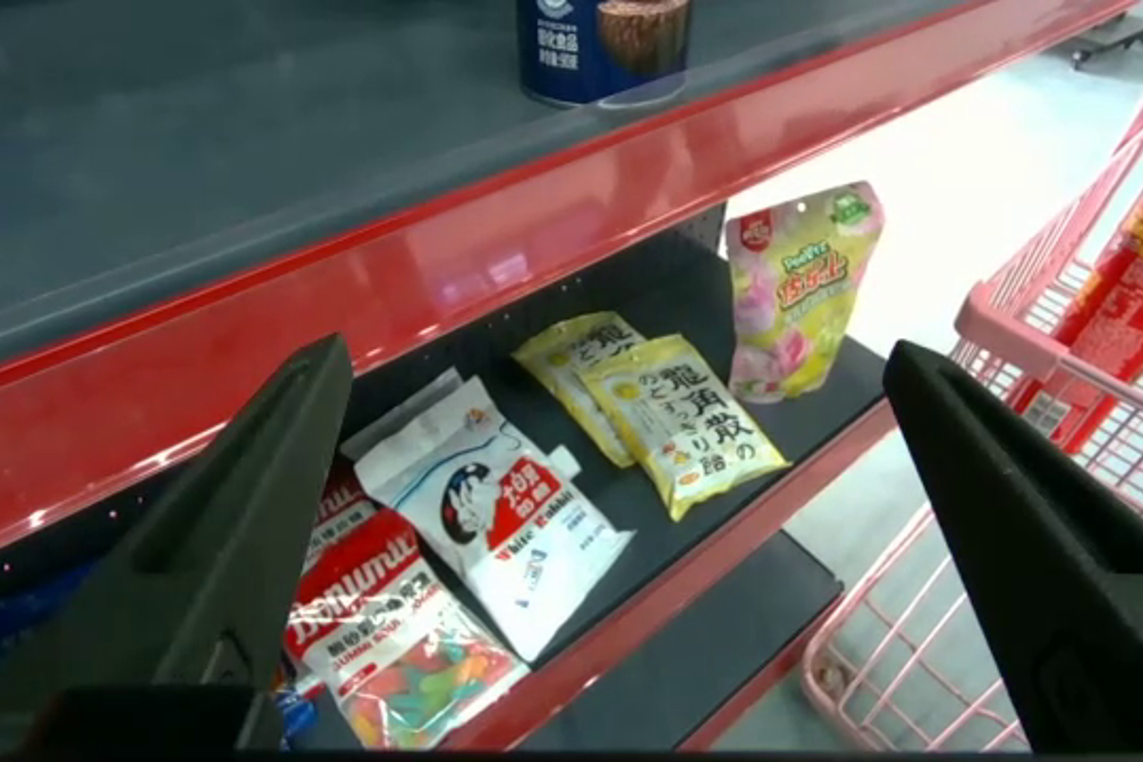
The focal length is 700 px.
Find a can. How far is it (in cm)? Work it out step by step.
Position in the image: (602, 45)
Endpoints: (519, 52), (686, 52)
Apparent span = 686 − 519 = 167 px
Real span ≈ 5.9 cm
Distance from the camera = focal length × real span ÷ apparent span = 700 × 5.9 ÷ 167 = 24.7 cm
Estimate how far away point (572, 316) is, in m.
0.766
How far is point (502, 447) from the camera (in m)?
0.595
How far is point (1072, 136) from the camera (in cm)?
248.2
